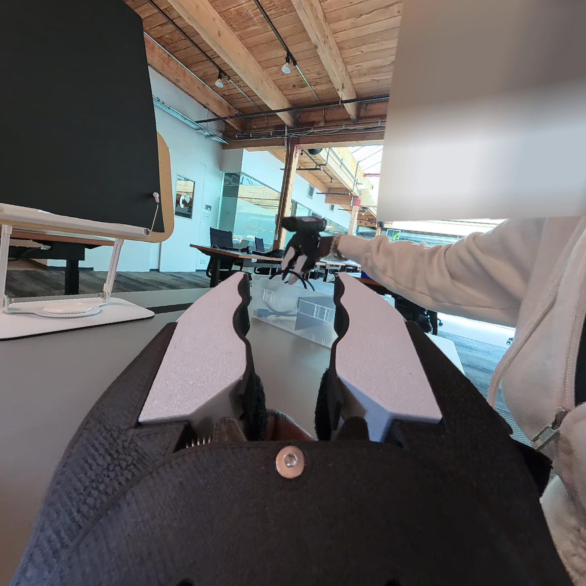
<question>From where this photo was taken, how far away is the surface at (x=79, y=99) in m?</question>
<answer>~0.393 metres</answer>
<question>Is it the surface at (x=15, y=374) or the surface at (x=294, y=310) that's farther from the camera?</question>
<answer>the surface at (x=294, y=310)</answer>
<question>Estimate how far from the lens the surface at (x=28, y=526) is. Report lengths in m.</question>
<answer>~0.133 metres</answer>
<question>Checking: how far is the surface at (x=275, y=22) from my camera right now in m?</question>
<answer>~2.917 metres</answer>
<question>What distance separates the surface at (x=48, y=581) from the camera in m?</question>
<answer>~0.038 metres</answer>
<question>Tell me how far it is between the surface at (x=28, y=526) and the surface at (x=275, y=22). Report lengths in m.</question>
<answer>~4.349 metres</answer>
